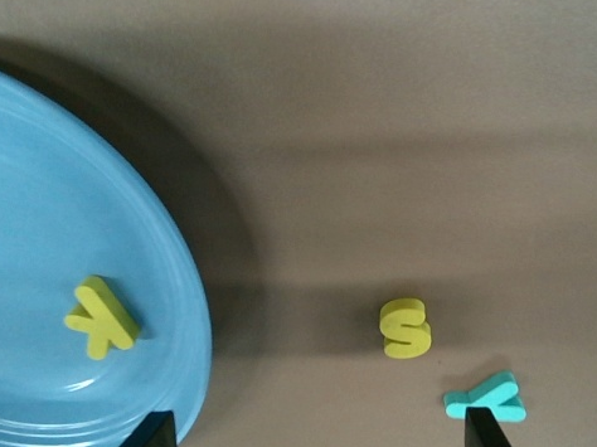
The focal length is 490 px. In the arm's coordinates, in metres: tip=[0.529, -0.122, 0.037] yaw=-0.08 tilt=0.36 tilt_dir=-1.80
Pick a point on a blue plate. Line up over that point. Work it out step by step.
Blue plate: pixel (49, 209)
Spot straight below the gripper: (335, 333)
Gap right in the image ≈ -0.104 m
Gap up in the image ≈ 0.059 m
Image right, in the arm's axes = (cos(yaw), sin(yaw)) = (cos(-0.08), sin(-0.08)) = (0.997, -0.080)
Image up, in the arm's axes = (-sin(yaw), cos(yaw)) = (0.080, 0.997)
Move = gap right · image right + gap up · image up = -0.104 · (0.997, -0.080) + 0.059 · (0.080, 0.997) = (-0.099, 0.067) m
New position = tip + move = (0.529, -0.122) + (-0.099, 0.067) = (0.430, -0.055) m
Distance to move = √((-0.099)² + 0.067²) = 0.120 m
Lined up to begin with (within 0.02 m)? 0.120 ≥ 0.02, so no
